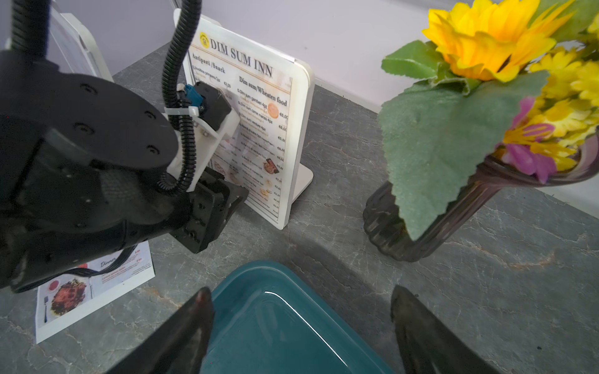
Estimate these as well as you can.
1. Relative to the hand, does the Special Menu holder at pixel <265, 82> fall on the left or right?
left
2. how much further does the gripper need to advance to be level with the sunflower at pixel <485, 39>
6.9 cm
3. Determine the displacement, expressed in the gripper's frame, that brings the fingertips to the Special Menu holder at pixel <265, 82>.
left 3.6 cm, up 7.8 cm and forward 15.5 cm
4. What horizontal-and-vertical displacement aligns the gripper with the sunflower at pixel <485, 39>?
right 9.7 cm and up 10.1 cm
